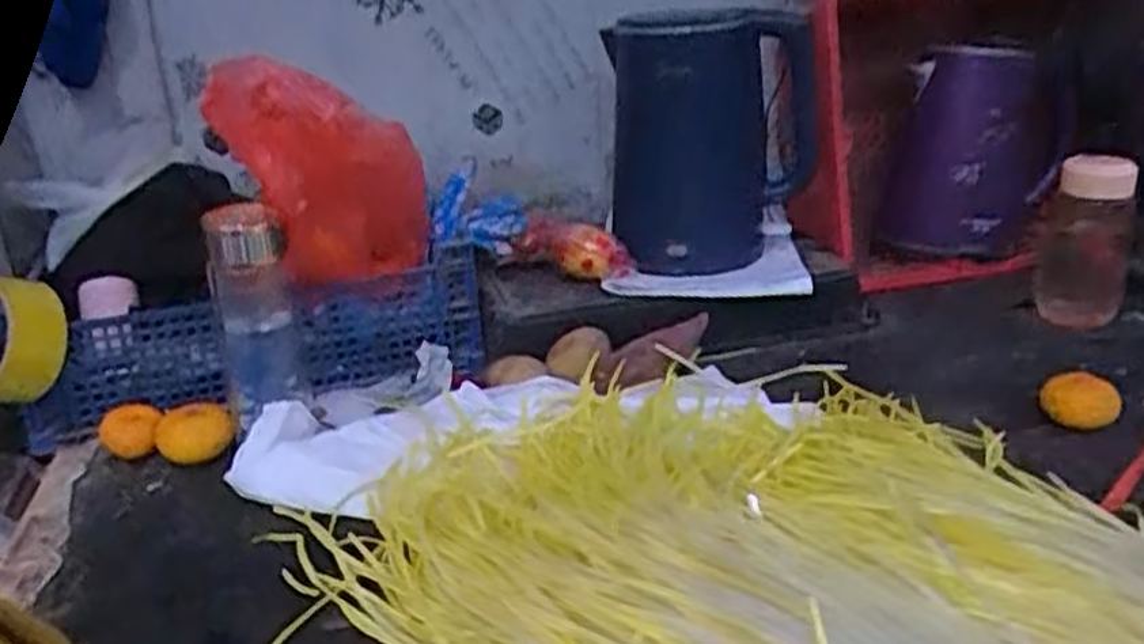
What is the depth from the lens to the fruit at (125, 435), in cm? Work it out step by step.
Edge pixels: (97, 431), (155, 431)
Real span across the view: about 4.7 cm
Apparent span = 155 - 97 = 58 px
Focal length: about 1010 px
Depth = focal length * real span / apparent span = 1010 * 4.7 / 58 = 81.8 cm
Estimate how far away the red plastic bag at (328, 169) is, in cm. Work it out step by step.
Edge pixels: (260, 56), (381, 276)
Real span across the view: about 21.1 cm
Apparent span = sqrt((381 - 260)^2 + (276 - 56)^2) = 251 px
Depth = focal length * real span / apparent span = 1010 * 21.1 / 251 = 84.9 cm
